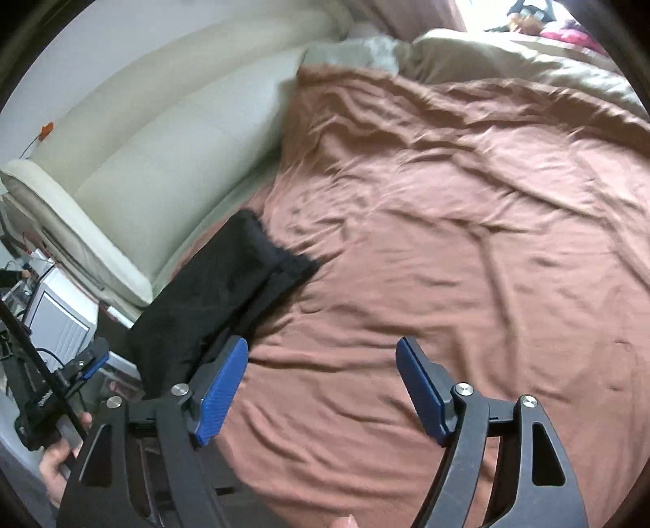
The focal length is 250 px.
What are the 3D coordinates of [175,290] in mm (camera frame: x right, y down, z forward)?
(-301, 35, 474)

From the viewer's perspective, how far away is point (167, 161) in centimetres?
57.4

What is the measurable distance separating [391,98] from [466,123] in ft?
0.738

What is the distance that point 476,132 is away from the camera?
487mm

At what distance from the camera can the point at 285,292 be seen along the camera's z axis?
0.417 meters

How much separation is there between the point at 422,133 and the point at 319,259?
0.433 metres

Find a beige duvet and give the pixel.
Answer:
[520,61]

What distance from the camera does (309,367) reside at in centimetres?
32.2

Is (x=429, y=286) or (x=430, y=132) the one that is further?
(x=430, y=132)

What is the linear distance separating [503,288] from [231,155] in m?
0.759

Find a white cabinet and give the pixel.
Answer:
(57, 321)

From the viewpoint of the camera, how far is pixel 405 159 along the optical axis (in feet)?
1.752

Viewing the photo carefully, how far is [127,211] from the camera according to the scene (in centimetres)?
53.6

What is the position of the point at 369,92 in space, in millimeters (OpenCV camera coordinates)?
(144, -533, 615)

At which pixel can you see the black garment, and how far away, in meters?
(219, 300), 0.399 meters

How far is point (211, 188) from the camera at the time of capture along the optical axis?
2.233 feet

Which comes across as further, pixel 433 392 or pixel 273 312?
pixel 273 312

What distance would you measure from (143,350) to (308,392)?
330 millimetres

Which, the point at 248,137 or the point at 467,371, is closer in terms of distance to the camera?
the point at 467,371

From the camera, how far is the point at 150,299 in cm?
60.4
